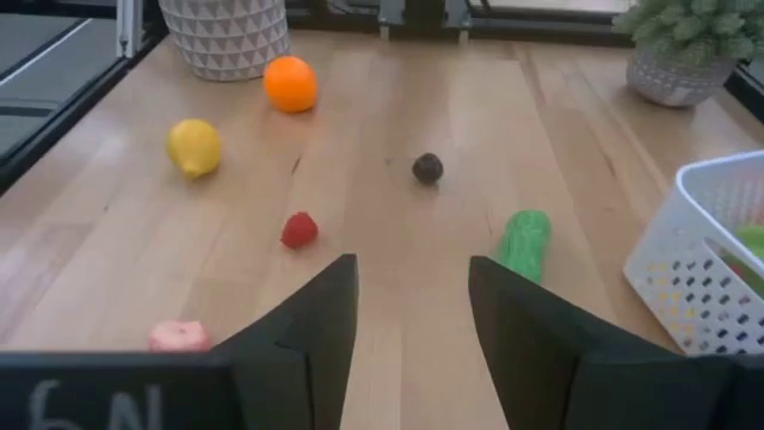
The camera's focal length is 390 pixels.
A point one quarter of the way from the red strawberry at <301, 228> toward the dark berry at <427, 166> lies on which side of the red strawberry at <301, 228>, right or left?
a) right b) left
a) right

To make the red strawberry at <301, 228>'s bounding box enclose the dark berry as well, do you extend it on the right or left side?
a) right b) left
a) right

